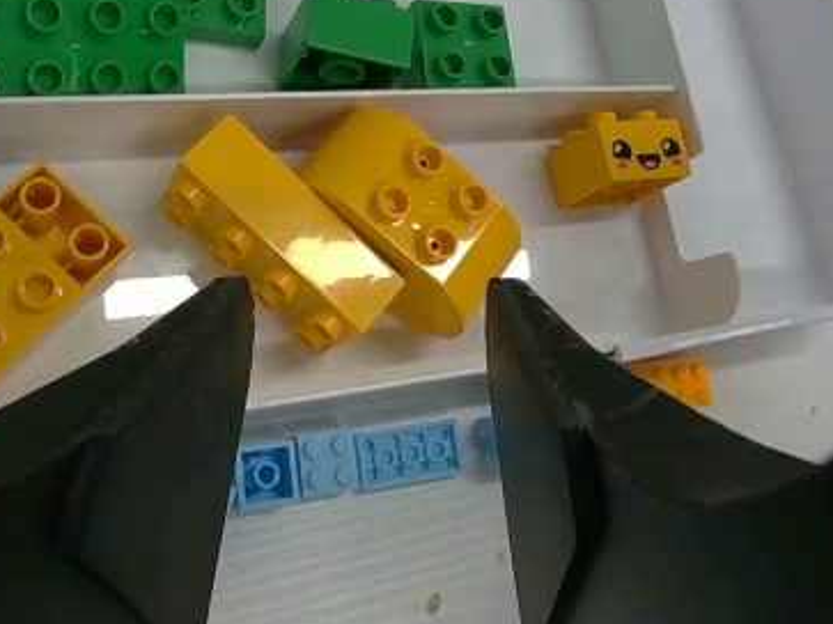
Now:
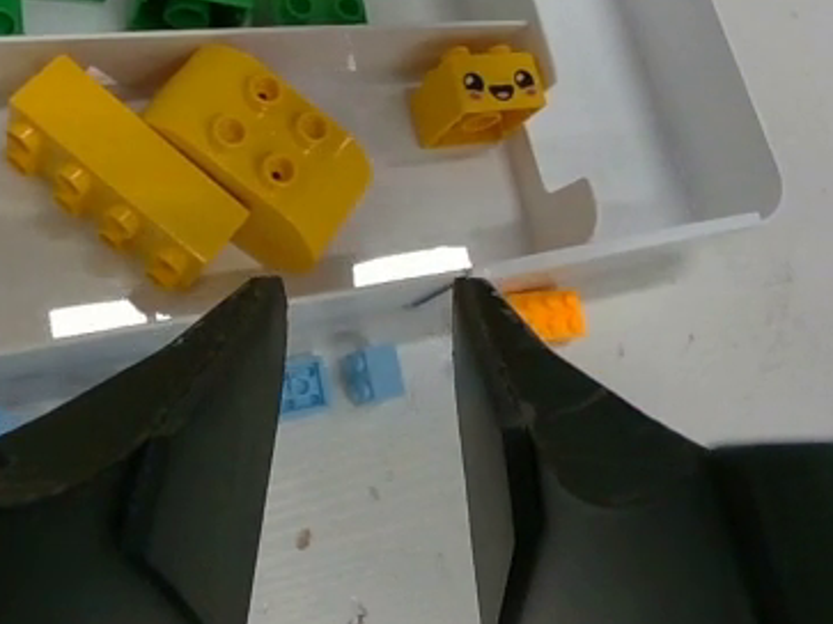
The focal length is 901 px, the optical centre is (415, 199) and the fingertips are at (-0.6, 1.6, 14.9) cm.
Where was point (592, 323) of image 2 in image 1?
[720, 394]
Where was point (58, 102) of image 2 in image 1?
[225, 163]
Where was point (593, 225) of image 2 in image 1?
[735, 306]
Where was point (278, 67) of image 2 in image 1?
[433, 130]
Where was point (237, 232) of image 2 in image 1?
[392, 301]
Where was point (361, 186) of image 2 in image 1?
[510, 255]
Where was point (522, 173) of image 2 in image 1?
[656, 238]
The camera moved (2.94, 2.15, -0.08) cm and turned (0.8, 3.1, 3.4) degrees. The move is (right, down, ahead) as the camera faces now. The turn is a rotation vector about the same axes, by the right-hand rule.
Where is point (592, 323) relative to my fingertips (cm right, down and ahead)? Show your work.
Same point in image 1: (720, 394)
Lens distortion: small
With the camera's turn undone = (720, 394) rotated by (-0.8, -3.1, -3.4) degrees = (679, 387)
Shift in x = 679 - 592 = 87 px
Pixels from centre = 679 - 415 = 264 px
Depth = (focal length · move right - pixels from centre · move ahead) / shift = (901 · 2.94 - 264 · (-0.08)) / 87 = (2648.94 - (-21.12)) / 87 = 2670.06 / 87 = 30.7 cm
Right of the camera = (x - centre x) · depth / focal length = (592 - 415) · 30.7 / 901 = 6.0 cm
Down from the camera = (y - centre y) · depth / focal length = (323 - 199) · 30.7 / 901 = 4.2 cm
From the fingertips = (right, down, depth) - fingertips = (6.0, 4.2, 30.7) - (-0.6, 1.6, 14.9) = (6.6, 2.6, 15.8) cm
Between the fingers? no
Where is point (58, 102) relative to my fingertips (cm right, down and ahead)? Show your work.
Same point in image 1: (225, 163)
Lens distortion: small
With the camera's turn undone = (225, 163) rotated by (-0.8, -3.1, -3.4) degrees = (172, 188)
Shift in x = 172 - 58 = 114 px
Pixels from centre = 172 - 415 = -243 px
Depth = (focal length · move right - pixels from centre · move ahead) / shift = (901 · 2.94 - (-243) · (-0.08)) / 114 = (2648.94 - 19.44) / 114 = 2629.5 / 114 = 23.1 cm
Right of the camera = (x - centre x) · depth / focal length = (58 - 415) · 23.1 / 901 = -9.2 cm
Down from the camera = (y - centre y) · depth / focal length = (102 - 199) · 23.1 / 901 = -2.5 cm
From the fingertips = (right, down, depth) - fingertips = (-9.2, -2.5, 23.1) - (-0.6, 1.6, 14.9) = (-8.6, -4.1, 8.2) cm
Between the fingers? no
